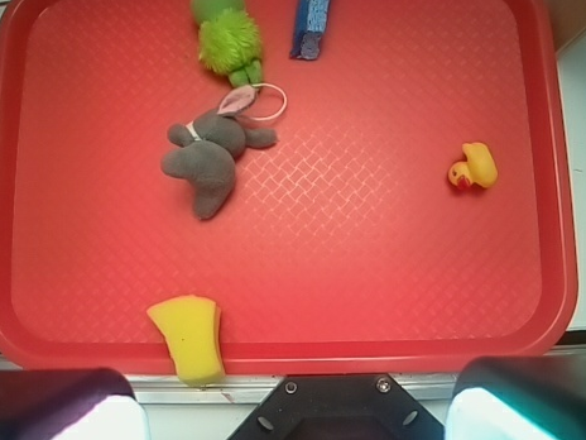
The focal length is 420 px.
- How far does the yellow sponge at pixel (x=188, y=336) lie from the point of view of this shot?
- 0.249 metres.
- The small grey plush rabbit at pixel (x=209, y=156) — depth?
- 0.258 metres.
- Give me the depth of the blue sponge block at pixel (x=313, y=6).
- 0.296 metres.
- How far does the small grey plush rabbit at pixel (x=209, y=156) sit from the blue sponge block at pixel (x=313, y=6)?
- 0.133 metres.
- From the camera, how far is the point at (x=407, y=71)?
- 0.314 metres.
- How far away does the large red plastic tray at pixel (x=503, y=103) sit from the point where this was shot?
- 0.311 metres.
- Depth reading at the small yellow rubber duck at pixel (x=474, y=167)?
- 0.280 metres.
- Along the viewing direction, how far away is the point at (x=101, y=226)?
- 0.296 metres.
